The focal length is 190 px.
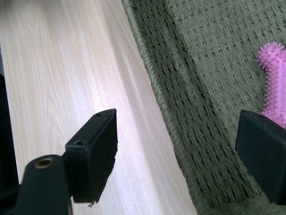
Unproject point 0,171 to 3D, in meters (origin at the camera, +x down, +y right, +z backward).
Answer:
(0.106, -0.236, -0.341)

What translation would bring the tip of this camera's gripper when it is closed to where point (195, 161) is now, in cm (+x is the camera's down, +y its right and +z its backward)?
(5.9, 4.6, -11.9)

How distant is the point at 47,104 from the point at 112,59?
0.122 metres

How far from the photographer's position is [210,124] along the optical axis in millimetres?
239

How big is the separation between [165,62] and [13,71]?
0.263m

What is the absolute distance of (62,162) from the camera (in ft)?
0.227

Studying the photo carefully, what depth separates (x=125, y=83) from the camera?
0.288 metres

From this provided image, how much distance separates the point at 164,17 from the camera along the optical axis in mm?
298

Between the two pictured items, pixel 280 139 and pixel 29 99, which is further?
pixel 29 99

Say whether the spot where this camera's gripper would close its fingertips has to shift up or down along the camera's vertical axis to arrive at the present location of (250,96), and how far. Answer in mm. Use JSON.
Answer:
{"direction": "up", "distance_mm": 21}

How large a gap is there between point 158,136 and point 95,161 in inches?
7.25

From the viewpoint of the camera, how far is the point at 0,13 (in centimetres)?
39.9

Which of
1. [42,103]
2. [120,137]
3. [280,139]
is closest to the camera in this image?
[280,139]

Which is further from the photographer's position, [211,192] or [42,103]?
[42,103]

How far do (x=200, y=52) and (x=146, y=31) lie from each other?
0.091 meters

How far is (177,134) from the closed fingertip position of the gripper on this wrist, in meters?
0.023

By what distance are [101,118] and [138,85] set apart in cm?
19.3

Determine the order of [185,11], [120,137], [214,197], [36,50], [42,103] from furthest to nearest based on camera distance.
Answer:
[36,50] > [42,103] > [185,11] > [120,137] > [214,197]

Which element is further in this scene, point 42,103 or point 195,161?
point 42,103

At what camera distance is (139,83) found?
0.926ft

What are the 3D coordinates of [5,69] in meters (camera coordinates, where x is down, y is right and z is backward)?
(-0.066, -0.237, -0.354)

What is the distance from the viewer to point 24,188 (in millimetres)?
58

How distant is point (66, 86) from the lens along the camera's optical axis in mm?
313

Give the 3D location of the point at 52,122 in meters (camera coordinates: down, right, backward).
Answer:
(0.022, -0.135, -0.301)

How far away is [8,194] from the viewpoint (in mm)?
336

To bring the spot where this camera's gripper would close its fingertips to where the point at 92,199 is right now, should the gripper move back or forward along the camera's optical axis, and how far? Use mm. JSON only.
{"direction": "back", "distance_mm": 37}

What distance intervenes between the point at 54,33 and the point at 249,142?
1.194 ft
